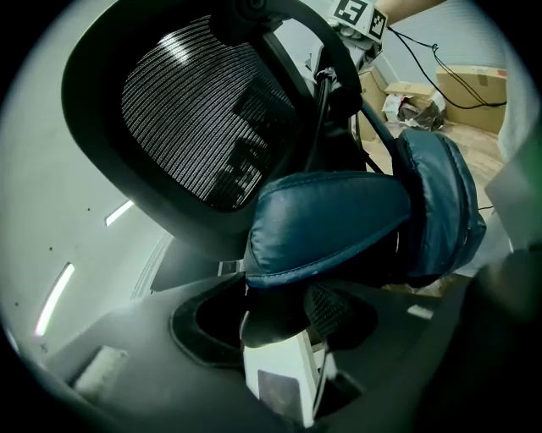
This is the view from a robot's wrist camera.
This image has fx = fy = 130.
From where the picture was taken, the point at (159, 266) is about 19.0 inches away.
